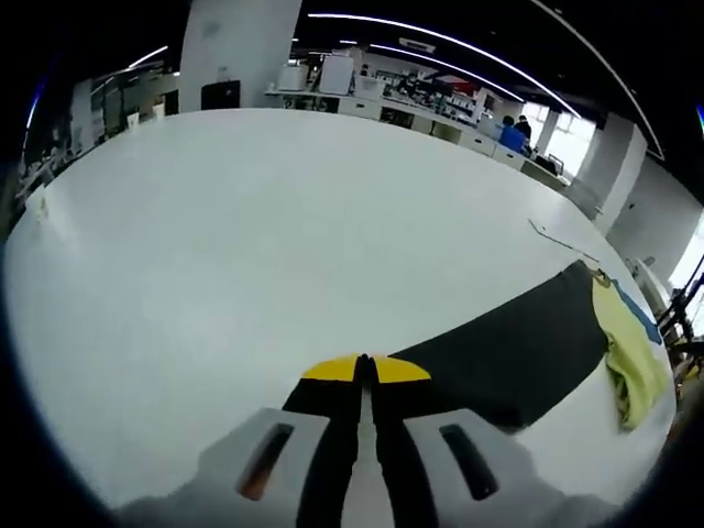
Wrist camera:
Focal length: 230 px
| the spot at x=402, y=96 → the spot at x=240, y=240 length (cm) | 574.2 |
| the spot at x=240, y=240 depth (cm) | 17.7 |
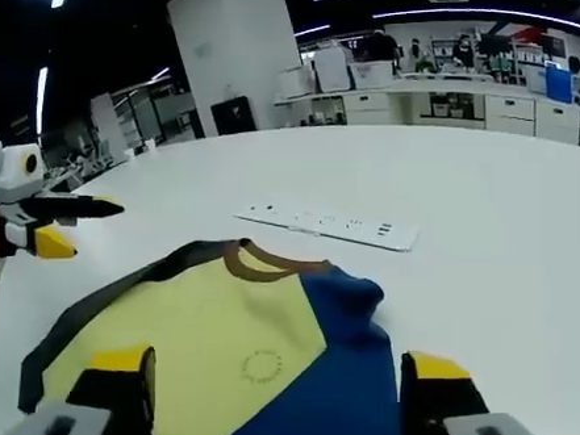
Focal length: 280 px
| the spot at x=422, y=59 → the spot at x=192, y=46 length (cm) | 388.7 |
| the spot at x=463, y=263 depth (cm) | 25.5 |
